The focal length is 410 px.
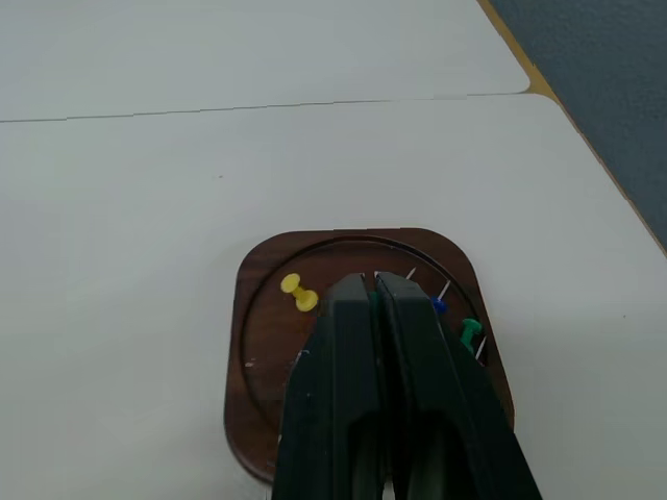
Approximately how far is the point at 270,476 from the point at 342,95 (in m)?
0.209

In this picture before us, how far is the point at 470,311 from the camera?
6.17 inches

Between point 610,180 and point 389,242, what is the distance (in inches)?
5.54

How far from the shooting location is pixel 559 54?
375 millimetres

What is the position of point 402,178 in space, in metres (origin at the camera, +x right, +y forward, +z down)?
(0.038, 0.209, -0.037)

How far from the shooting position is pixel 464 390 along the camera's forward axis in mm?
60

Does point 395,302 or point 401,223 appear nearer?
point 395,302

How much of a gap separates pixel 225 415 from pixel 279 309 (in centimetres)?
4.1

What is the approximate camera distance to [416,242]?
174 mm

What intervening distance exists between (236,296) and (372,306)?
90mm

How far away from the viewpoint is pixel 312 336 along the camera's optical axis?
0.074 meters

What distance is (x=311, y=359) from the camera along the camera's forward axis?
0.068 m

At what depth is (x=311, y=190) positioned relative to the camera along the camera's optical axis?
0.668ft

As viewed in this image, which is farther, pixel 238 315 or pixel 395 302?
pixel 238 315

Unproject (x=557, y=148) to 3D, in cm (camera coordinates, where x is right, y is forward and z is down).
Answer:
(13.0, 23.1, -5.9)

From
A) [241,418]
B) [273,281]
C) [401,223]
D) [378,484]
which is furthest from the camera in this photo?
[401,223]

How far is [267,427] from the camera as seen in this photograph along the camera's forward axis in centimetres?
13.2

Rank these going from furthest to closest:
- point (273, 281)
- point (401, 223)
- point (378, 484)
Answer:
point (401, 223) > point (273, 281) > point (378, 484)

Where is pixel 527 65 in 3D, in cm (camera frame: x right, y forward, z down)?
(13.9, 28.3, -13.1)

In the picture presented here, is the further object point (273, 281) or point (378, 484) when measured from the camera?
point (273, 281)

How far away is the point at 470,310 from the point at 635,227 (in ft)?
0.367

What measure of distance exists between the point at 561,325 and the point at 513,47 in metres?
0.227

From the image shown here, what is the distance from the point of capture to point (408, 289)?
8.1 centimetres
